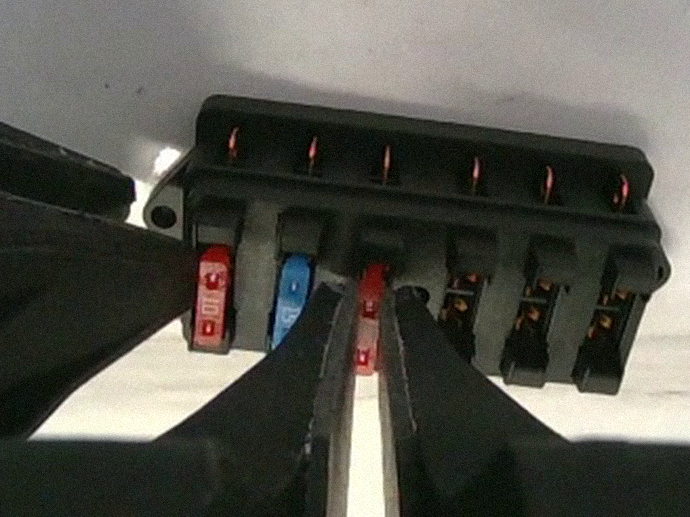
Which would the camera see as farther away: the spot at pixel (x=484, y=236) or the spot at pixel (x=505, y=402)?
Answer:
spot at pixel (x=484, y=236)
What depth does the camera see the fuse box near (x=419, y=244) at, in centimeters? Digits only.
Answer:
15
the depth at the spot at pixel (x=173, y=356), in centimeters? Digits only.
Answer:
20
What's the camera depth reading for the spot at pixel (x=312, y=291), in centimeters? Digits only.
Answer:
15
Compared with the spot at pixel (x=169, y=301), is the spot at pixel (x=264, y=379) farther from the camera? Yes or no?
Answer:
no
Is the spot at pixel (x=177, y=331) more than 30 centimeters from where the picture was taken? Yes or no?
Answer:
no
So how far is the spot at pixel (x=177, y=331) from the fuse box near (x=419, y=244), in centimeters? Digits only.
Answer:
7
